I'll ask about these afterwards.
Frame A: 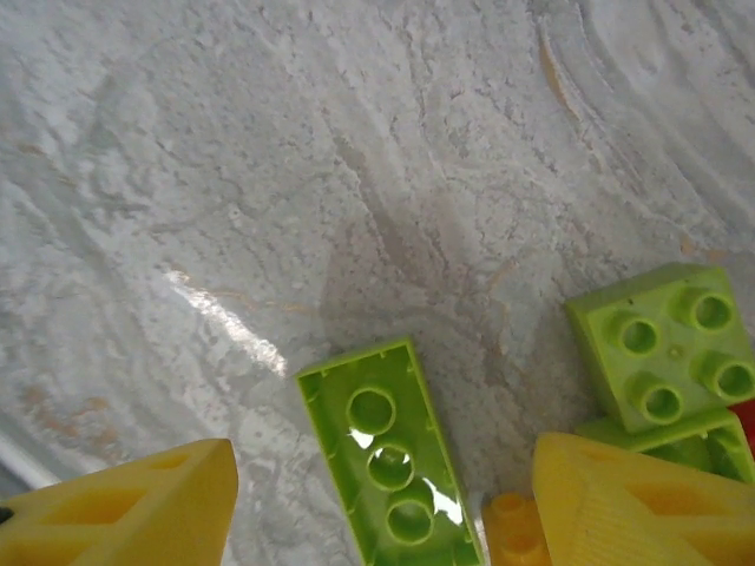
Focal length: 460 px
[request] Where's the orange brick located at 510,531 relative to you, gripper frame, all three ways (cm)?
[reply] Travel 3.2 centimeters to the right, 3.4 centimeters down and 0.8 centimeters forward.
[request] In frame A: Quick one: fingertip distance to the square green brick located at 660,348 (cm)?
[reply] Something like 6.8 centimeters.
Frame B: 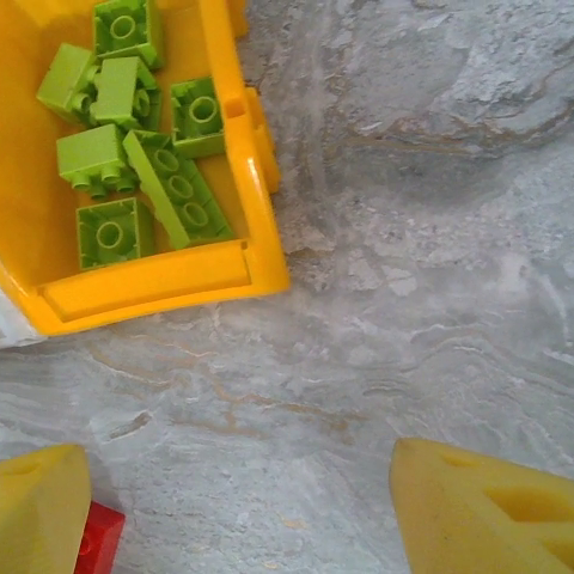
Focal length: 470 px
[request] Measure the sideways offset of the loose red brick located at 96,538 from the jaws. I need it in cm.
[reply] Estimate: 6.4 centimeters to the left.
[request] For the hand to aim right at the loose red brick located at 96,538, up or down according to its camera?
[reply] Looks like down.
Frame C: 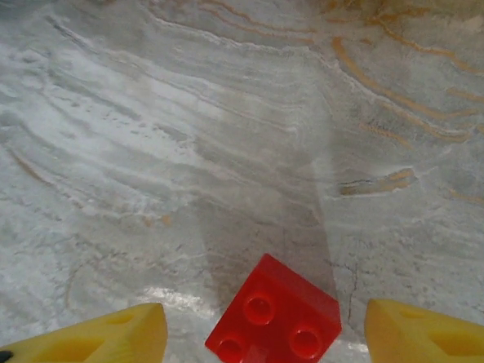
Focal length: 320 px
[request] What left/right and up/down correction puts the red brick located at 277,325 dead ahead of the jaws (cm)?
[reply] 0.3 centimeters to the right and 0.2 centimeters down.
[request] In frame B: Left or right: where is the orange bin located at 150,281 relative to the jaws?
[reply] Left!
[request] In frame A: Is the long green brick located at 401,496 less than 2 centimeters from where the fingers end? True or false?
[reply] false
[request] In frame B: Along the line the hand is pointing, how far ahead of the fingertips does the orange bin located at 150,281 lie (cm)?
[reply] Close to 11.2 centimeters.
